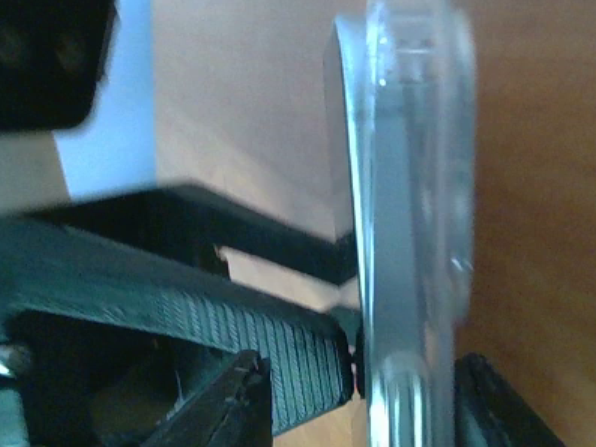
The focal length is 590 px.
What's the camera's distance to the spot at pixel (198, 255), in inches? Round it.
7 inches from the camera.
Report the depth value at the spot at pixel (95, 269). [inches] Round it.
About 4 inches.
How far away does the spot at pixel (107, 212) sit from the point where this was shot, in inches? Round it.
6 inches, roughly.
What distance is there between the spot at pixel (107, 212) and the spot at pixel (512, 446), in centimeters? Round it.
They're about 12 centimeters apart.
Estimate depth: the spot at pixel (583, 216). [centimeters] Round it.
10 centimeters, roughly.
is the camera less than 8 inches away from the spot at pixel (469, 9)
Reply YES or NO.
YES
